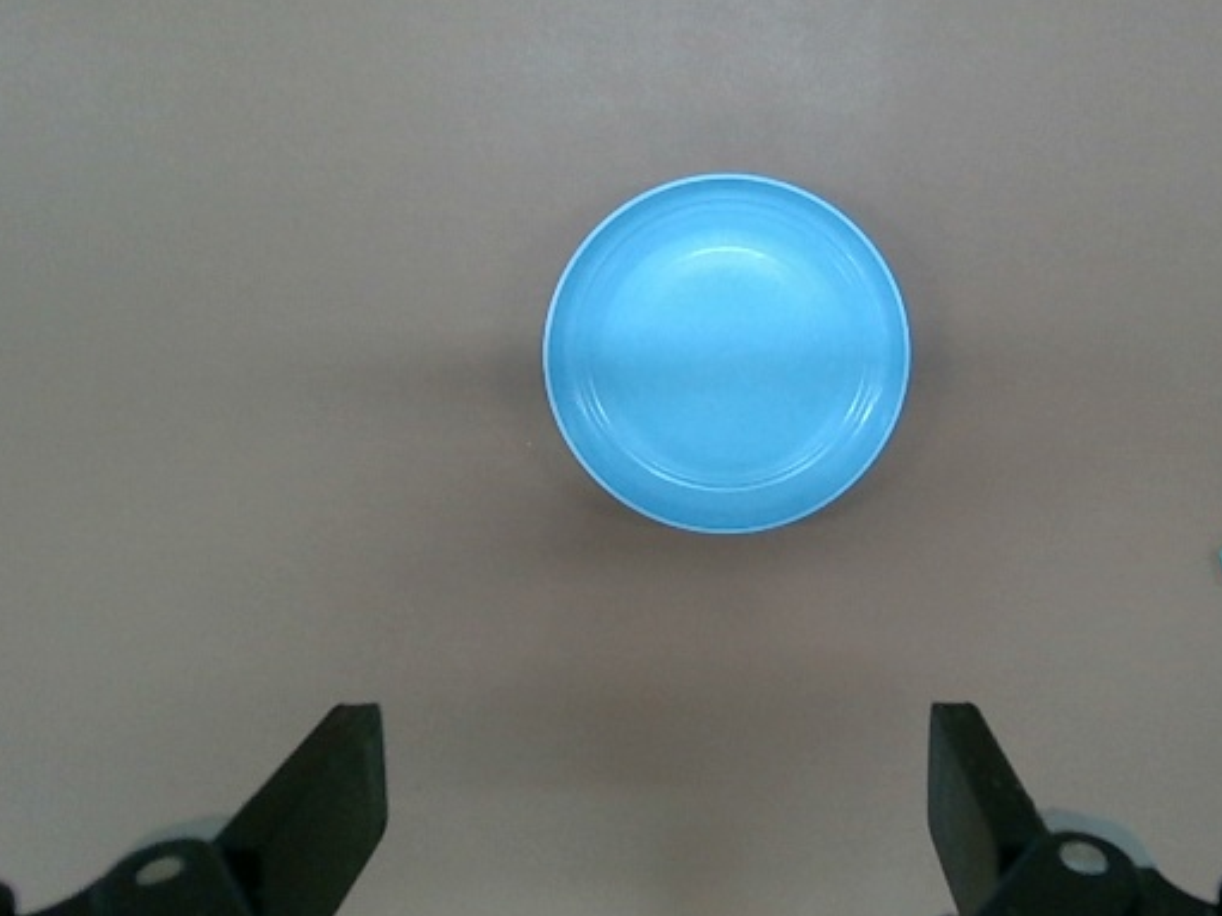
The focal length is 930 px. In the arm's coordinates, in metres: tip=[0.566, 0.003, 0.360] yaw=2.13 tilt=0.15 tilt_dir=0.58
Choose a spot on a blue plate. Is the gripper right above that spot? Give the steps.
Blue plate: pixel (728, 352)
Going straight down, the gripper lands at: (697, 335)
Error right in the picture ≈ 0.017 m
Error up in the picture ≈ -0.011 m
Picture right, in the arm's axes = (cos(yaw), sin(yaw)) = (cos(2.13), sin(2.13)) = (-0.531, 0.848)
Picture up, in the arm's axes = (-sin(yaw), cos(yaw)) = (-0.848, -0.531)
Move = error right × picture right + error up × picture up = 0.017 × (-0.531, 0.848) + (-0.011) × (-0.848, -0.531) = (0.000, 0.020) m
Goal = tip + move = (0.566, 0.003) + (0.000, 0.020) = (0.566, 0.023) m
Distance to move = √(0.000² + 0.020²) = 0.02000 m
Lined up (within 0.02 m)? 0.02000 ≥ 0.02, so no
